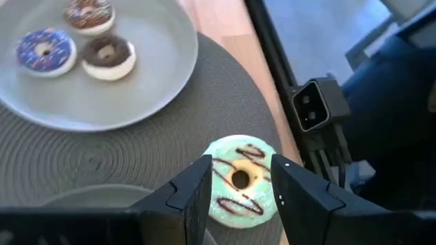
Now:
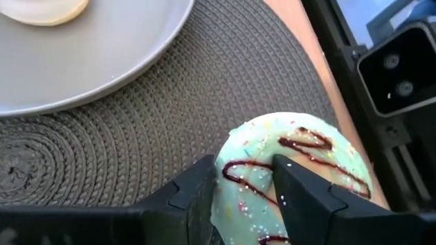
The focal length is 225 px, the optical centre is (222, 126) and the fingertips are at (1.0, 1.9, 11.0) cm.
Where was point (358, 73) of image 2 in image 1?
[293, 104]
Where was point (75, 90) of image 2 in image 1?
[126, 117]
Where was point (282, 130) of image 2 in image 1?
[238, 145]
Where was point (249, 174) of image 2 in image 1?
[216, 166]
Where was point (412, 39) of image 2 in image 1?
[312, 88]
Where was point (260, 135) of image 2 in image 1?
[225, 147]
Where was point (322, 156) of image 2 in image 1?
[259, 161]
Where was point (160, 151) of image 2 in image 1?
[170, 153]
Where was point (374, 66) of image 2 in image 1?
[299, 101]
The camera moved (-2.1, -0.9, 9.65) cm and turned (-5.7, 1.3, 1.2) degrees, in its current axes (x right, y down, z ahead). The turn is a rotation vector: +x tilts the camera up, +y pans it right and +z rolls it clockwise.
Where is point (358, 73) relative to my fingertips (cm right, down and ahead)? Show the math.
Match in image 1: (293, 104)
Lens distortion: small
With the camera's turn undone = (293, 104) rotated by (5.7, -1.3, -1.2) degrees = (288, 80)
Parallax in x = 288 - 358 = -70 px
Pixels from centre = 288 - 222 = 66 px
Depth = (focal length * move right - pixels from centre * move ahead) / parallax = (225 * (-2.1) - 66 * 9.65) / (-70) = (-472.5 - 636.9) / (-70) = -1109.4 / (-70) = 15.8 cm
Right of the camera: about 9.6 cm
Down from the camera: about -3.9 cm
Offset = (right, down, depth) - fingertips = (9.6, -3.9, 15.8) - (1.0, 1.9, 11.0) = (8.6, -5.8, 4.8) cm
Between the fingers? no
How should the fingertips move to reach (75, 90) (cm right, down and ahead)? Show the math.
Match in image 1: (126, 117)
Lens distortion: small
With the camera's turn undone = (126, 117) rotated by (5.7, -1.3, -1.2) degrees = (119, 96)
Parallax in x = 119 - 75 = 44 px
Pixels from centre = 119 - 222 = -103 px
Depth = (focal length * move right - pixels from centre * move ahead) / parallax = (225 * (-2.1) - (-103) * 9.65) / 44 = (-472.5 - (-993.95)) / 44 = 521.45 / 44 = 11.9 cm
Right of the camera: about -7.9 cm
Down from the camera: about -2.0 cm
Offset = (right, down, depth) - fingertips = (-7.9, -2.0, 11.9) - (1.0, 1.9, 11.0) = (-8.9, -3.9, 0.9) cm
Between the fingers? no
